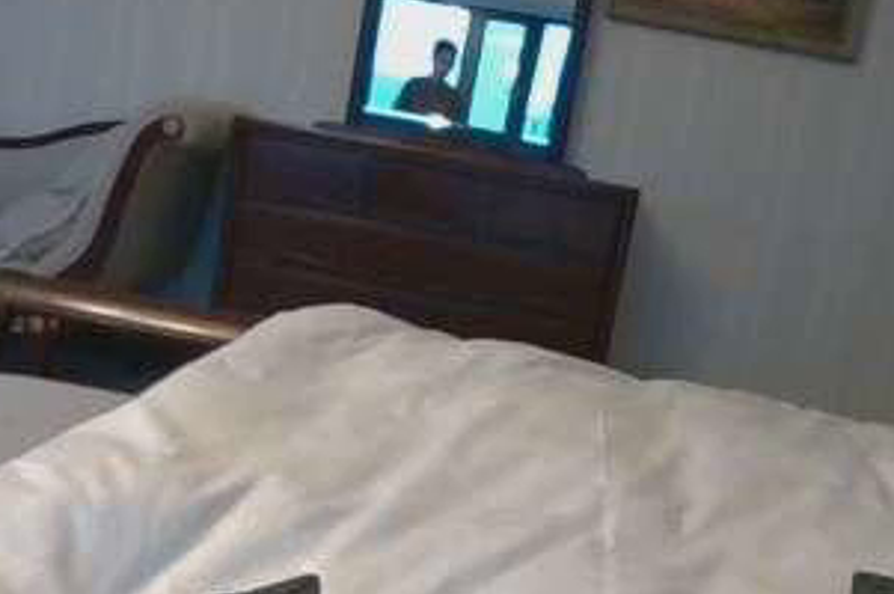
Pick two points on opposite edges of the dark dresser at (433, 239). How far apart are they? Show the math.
True size ≈ 113.9 cm
Opposite edges: (224, 212), (622, 264)
Size in the image = √((622 − 224)² + (264 − 212)²) = 401 px
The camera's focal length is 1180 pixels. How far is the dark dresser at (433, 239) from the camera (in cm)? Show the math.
Depth = focal length × true size / size in the image = 1180 × 113.9 / 401 = 335.2 cm
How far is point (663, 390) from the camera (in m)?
1.712
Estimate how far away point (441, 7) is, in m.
3.677
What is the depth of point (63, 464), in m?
0.863
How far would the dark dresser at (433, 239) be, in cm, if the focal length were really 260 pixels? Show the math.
Depth = focal length × true size / size in the image = 260 × 113.9 / 401 = 73.9 cm
